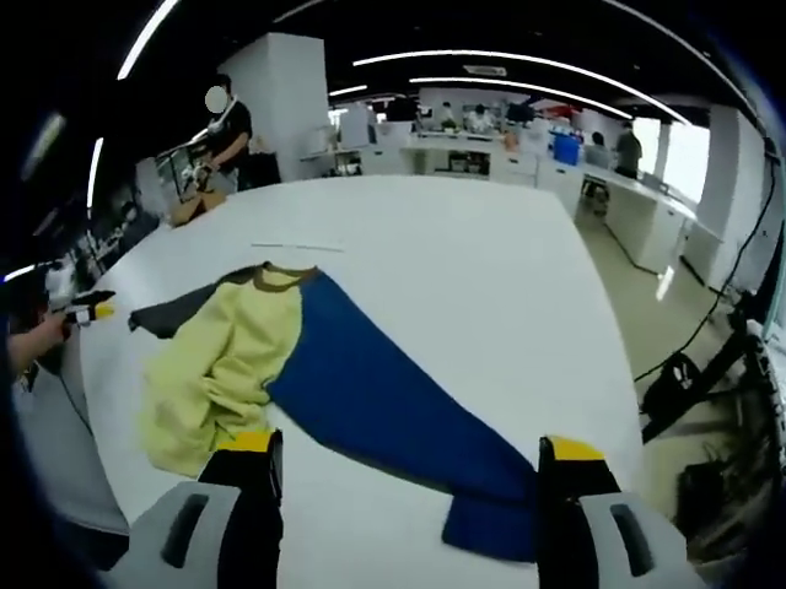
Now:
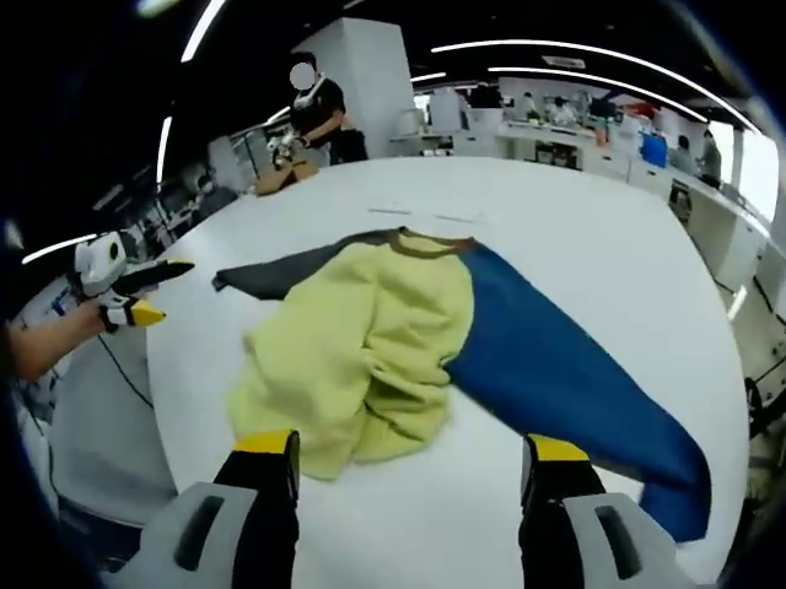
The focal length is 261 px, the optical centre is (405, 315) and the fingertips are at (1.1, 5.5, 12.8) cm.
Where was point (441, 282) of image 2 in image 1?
[277, 315]
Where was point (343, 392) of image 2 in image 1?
[193, 410]
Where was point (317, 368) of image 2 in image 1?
[178, 393]
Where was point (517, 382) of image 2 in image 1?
[321, 400]
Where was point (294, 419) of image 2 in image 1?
[169, 432]
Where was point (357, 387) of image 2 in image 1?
[202, 406]
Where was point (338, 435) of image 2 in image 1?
[192, 443]
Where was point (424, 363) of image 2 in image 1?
[246, 387]
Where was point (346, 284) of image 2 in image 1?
[212, 322]
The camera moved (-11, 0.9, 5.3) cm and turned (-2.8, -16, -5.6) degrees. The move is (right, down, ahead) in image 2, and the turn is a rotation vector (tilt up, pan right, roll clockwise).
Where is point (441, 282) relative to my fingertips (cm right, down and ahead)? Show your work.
Match in image 1: (277, 315)
Lens distortion: too large to triangulate
Estimated depth: about 28.0 cm
Right of the camera = (x - centre x) * depth / focal length = (441 - 405) * 28.0 / 261 = 3.9 cm
Down from the camera = (y - centre y) * depth / focal length = (282 - 315) * 28.0 / 261 = -3.5 cm
From the fingertips = (right, down, depth) - fingertips = (3.9, -3.5, 28.0) - (1.1, 5.5, 12.8) = (2.8, -9.0, 15.2) cm
Between the fingers? no
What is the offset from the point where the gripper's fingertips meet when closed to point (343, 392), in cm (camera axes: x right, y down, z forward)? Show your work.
Match in image 1: (193, 410)
Lens distortion: too large to triangulate
Estimated depth: about 17.7 cm
Right of the camera: about -4.5 cm
Down from the camera: about 5.5 cm
From the fingertips = (right, down, depth) - fingertips = (-4.5, 5.5, 17.7) - (1.1, 5.5, 12.8) = (-5.6, 0.0, 4.9) cm
Between the fingers? no
